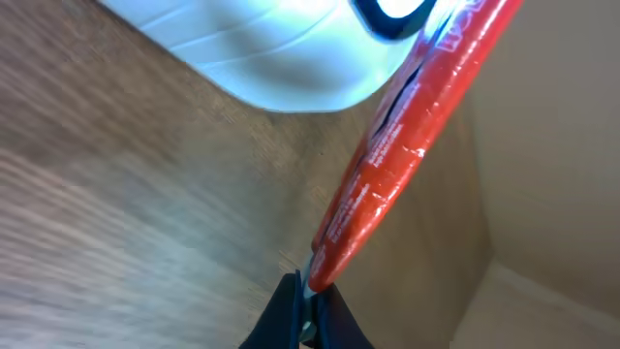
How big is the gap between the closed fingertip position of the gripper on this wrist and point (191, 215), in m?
0.066

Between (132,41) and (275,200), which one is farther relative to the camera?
(275,200)

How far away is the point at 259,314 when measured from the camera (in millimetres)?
185

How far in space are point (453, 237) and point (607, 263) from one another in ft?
0.652

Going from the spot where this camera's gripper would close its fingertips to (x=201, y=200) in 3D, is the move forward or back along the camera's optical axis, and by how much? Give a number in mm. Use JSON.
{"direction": "forward", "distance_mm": 42}

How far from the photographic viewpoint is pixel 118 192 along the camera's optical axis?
0.113 metres

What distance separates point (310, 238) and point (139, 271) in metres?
0.101

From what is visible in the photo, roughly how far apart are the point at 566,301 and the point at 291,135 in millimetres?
671

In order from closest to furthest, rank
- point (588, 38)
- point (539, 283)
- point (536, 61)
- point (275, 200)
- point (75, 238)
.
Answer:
point (75, 238) → point (275, 200) → point (588, 38) → point (536, 61) → point (539, 283)

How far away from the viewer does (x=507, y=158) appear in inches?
14.01

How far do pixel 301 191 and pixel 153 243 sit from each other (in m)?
0.082

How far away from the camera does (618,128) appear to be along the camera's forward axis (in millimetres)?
244

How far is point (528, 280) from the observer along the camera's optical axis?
599 millimetres

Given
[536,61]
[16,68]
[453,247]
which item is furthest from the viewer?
[453,247]

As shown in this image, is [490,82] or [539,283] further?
[539,283]

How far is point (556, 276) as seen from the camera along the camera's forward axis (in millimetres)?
529

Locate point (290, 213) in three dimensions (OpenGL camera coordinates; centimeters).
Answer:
(-1.0, -2.3, -17.9)

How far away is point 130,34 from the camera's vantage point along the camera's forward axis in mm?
102

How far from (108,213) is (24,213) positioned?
0.023m

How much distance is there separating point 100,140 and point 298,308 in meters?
0.086

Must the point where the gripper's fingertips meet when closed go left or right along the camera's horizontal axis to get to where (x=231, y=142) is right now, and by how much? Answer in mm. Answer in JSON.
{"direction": "left", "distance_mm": 33}

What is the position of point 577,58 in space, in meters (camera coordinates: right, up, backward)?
(0.190, 0.081, -0.218)

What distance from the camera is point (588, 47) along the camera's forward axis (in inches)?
8.23

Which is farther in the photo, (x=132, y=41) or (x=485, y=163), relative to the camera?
(x=485, y=163)

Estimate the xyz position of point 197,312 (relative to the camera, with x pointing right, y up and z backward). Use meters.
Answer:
(-0.054, -0.068, -0.153)

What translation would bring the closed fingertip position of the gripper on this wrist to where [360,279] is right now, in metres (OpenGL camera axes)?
(0.046, -0.054, -0.170)

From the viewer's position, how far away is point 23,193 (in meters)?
0.094
